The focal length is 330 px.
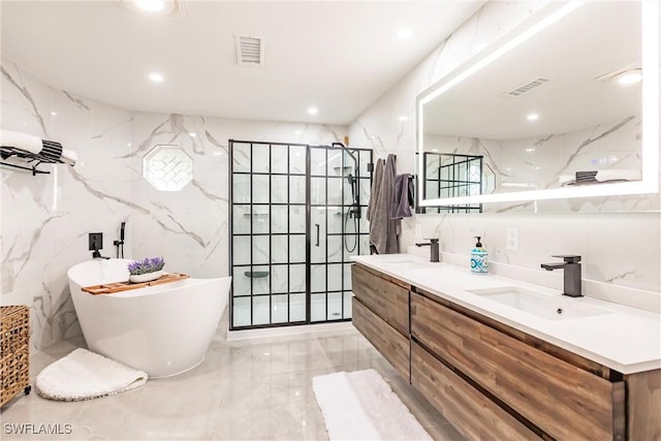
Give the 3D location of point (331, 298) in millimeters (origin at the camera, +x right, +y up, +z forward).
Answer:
(6, -871, 3615)

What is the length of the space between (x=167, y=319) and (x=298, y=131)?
115 inches

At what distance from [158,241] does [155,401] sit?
7.86ft

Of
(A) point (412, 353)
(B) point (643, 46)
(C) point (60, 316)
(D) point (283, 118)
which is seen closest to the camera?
(B) point (643, 46)

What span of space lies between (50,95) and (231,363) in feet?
9.84

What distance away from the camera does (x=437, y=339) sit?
1.52m

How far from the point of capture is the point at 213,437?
179 cm

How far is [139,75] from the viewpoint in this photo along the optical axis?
2.94 meters

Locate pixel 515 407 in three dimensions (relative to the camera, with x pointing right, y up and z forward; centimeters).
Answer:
(61, -62, 108)

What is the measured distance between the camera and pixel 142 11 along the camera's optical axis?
199 centimetres

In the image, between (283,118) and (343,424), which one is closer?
(343,424)

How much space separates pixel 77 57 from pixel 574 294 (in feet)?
11.9

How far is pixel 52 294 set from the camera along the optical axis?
3062 millimetres

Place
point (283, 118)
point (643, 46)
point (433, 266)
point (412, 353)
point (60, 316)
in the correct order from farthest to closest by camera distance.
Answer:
point (283, 118)
point (60, 316)
point (433, 266)
point (412, 353)
point (643, 46)

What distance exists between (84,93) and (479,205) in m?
3.89

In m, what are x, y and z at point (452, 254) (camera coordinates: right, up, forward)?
(0.86, -0.24, 2.29)

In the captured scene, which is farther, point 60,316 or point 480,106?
point 60,316

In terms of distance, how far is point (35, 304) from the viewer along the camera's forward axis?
285 centimetres

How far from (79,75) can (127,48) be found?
2.85 feet

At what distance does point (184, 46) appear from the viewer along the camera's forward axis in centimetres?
242

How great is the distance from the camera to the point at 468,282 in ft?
5.52

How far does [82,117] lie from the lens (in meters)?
3.42
